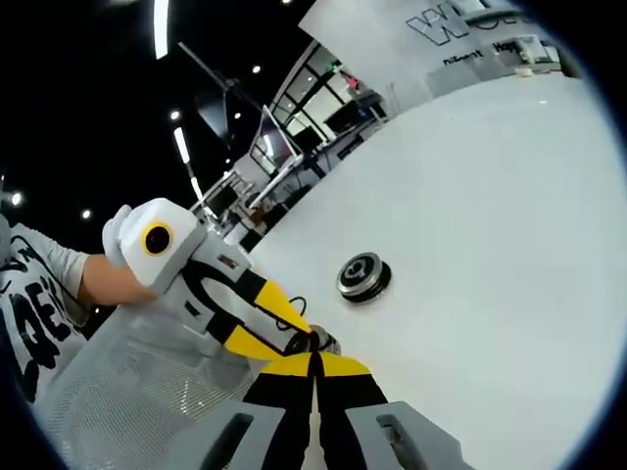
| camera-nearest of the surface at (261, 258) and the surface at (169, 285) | the surface at (169, 285) |
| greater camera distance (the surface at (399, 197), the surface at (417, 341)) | the surface at (399, 197) |
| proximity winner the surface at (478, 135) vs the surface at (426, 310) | the surface at (426, 310) |
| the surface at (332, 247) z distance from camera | 10 in |
